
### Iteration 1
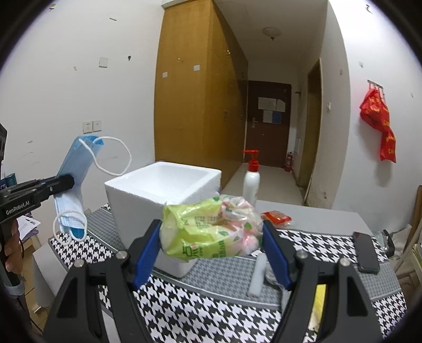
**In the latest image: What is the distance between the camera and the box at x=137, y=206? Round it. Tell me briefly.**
Maybe 0.23 m.

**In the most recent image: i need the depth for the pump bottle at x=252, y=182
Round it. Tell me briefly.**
The depth is 0.39 m.


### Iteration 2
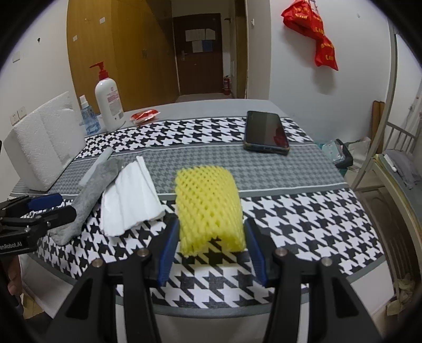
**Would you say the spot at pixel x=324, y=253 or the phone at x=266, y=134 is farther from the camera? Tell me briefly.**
The farther one is the phone at x=266, y=134.

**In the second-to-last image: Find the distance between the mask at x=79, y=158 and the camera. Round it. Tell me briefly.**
Its depth is about 0.15 m.

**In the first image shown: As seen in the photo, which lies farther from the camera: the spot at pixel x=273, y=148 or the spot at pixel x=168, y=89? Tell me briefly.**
It would be the spot at pixel x=273, y=148.

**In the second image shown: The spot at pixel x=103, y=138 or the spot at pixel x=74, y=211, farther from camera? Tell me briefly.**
The spot at pixel x=103, y=138, it's more distant.

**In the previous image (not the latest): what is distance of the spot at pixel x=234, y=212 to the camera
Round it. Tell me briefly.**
0.11 m from the camera.

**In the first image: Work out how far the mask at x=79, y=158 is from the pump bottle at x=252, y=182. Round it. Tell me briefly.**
0.35 m or so.

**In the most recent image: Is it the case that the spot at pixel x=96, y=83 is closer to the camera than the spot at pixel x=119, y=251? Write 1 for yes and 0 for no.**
0

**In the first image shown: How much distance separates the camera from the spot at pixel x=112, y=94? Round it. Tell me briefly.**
The depth is 1.00 m.

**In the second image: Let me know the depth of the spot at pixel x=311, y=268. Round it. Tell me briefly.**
About 0.06 m from the camera.

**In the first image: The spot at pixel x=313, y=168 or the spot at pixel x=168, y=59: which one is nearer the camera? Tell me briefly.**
The spot at pixel x=168, y=59 is closer.

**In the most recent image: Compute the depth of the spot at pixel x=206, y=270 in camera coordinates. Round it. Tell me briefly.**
I'd say 0.12 m.

